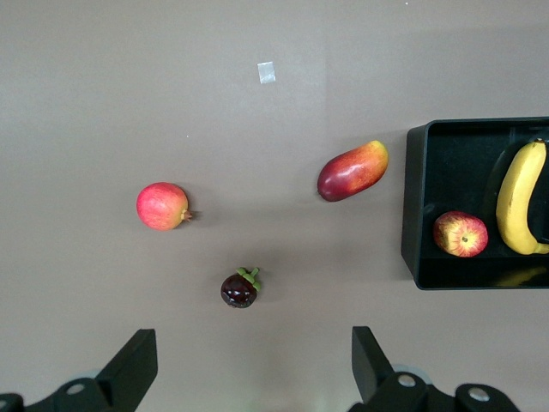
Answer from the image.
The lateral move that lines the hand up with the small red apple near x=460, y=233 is 0.286 meters right.
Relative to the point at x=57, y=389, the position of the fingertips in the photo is higher.
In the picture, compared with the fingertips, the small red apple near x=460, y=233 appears higher.
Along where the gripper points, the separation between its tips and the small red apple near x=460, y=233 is 0.337 meters.
